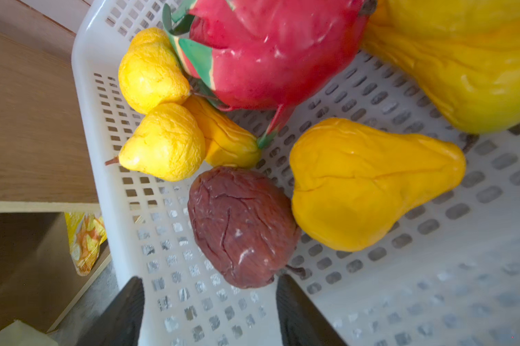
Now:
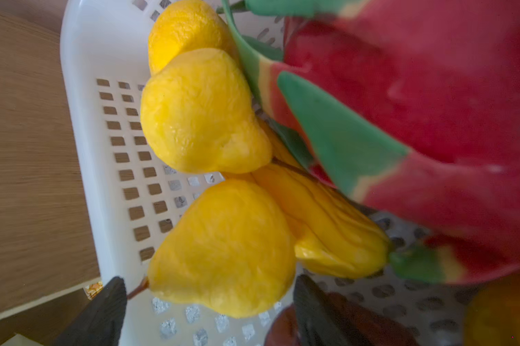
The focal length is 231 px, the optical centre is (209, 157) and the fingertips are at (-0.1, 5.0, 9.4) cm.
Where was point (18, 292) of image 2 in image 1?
[38, 195]
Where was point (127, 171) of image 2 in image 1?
[111, 119]
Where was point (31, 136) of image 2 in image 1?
[47, 117]
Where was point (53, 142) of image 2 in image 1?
[62, 123]
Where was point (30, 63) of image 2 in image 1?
[47, 76]
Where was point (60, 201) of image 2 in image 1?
[66, 156]
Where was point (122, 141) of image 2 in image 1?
[108, 104]
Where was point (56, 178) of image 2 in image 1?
[63, 143]
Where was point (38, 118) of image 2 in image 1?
[53, 109]
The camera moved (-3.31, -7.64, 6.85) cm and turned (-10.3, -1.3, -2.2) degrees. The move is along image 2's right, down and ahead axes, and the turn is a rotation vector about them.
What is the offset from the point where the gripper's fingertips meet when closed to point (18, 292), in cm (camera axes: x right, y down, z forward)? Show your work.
Match in image 1: (38, 195)
Lens distortion: small
Corrected for the turn = (38, 195) rotated by (10.3, 1.3, 2.2) degrees = (47, 147)
Disparity in y = 147 − 292 = -145 px
Pixels from centre = 147 − 157 = -10 px
Depth = (focal length × move down − pixels from centre × move ahead) ÷ disparity = (231 × (-7.64) − (-10) × 6.85) ÷ (-145) = (-1764.84 − (-68.5)) ÷ (-145) = -1696.34 ÷ (-145) = 11.7 cm
Right of the camera ≈ -9.7 cm
Down from the camera ≈ 6.5 cm
Offset = (right, down, depth) − fingertips = (-9.7, 6.5, 11.7) − (-0.1, 5.0, 9.4) = (-9.6, 1.5, 2.3) cm
Between the fingers? no
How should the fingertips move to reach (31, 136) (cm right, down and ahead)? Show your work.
Match in image 1: (47, 117)
Lens distortion: small
Corrected for the turn = (47, 117) rotated by (10.3, 1.3, 2.2) degrees = (49, 67)
Disparity in y = 67 − 136 = -69 px
Pixels from centre = 67 − 157 = -90 px
Depth = (focal length × move down − pixels from centre × move ahead) ÷ disparity = (231 × (-7.64) − (-90) × 6.85) ÷ (-69) = (-1764.84 − (-616.5)) ÷ (-69) = -1148.34 ÷ (-69) = 16.6 cm
Right of the camera = (x − centre x) × depth ÷ focal length = (31 − 209) × 16.6 ÷ 231 = -12.8 cm
Down from the camera = (y − centre y) × depth ÷ focal length = (136 − 157) × 16.6 ÷ 231 = -1.5 cm
Offset = (right, down, depth) − fingertips = (-12.8, -1.5, 16.6) − (-0.1, 5.0, 9.4) = (-12.7, -6.5, 7.2) cm
Between the fingers? no
